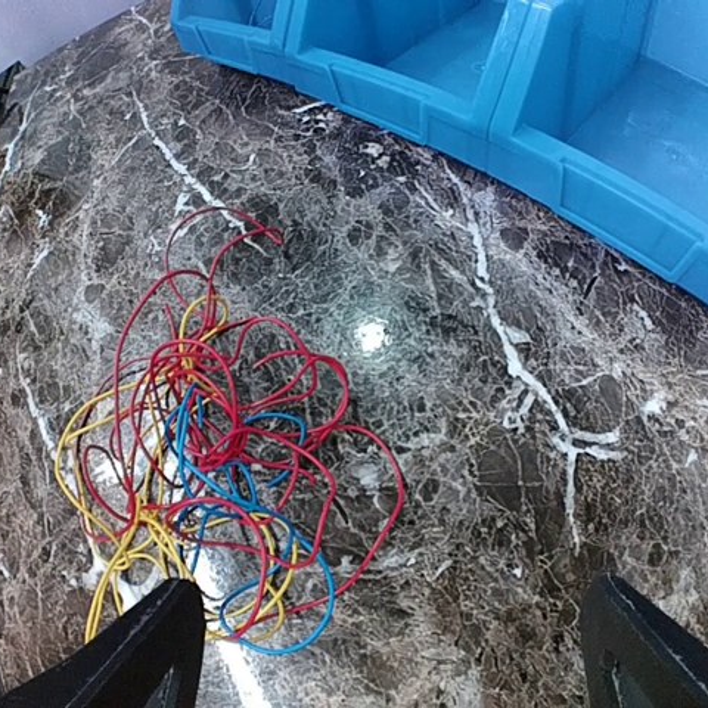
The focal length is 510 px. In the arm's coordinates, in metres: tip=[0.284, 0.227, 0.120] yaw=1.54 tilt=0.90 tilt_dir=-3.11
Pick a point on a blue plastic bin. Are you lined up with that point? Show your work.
Blue plastic bin: at (680, 126)
Going straight down, the gripper lands at: (416, 597)
Offset right in the picture: about 0.195 m
Offset up in the picture: about 0.273 m
Picture right, in the arm's axes = (cos(yaw), sin(yaw)) = (cos(1.54), sin(1.54)) = (0.031, 1.000)
Picture up, in the arm's axes = (-sin(yaw), cos(yaw)) = (-1.000, 0.031)
Move = offset right * picture right + offset up * picture up = 0.195 * (0.031, 1.000) + 0.273 * (-1.000, 0.031) = (-0.267, 0.203) m
Target = tip + move = (0.284, 0.227) + (-0.267, 0.203) = (0.017, 0.430) m
Length of the move = sqrt((-0.267)^2 + 0.203^2) = 0.335 m
Lined up (within 0.02 m)? 0.335 >= 0.02, so no
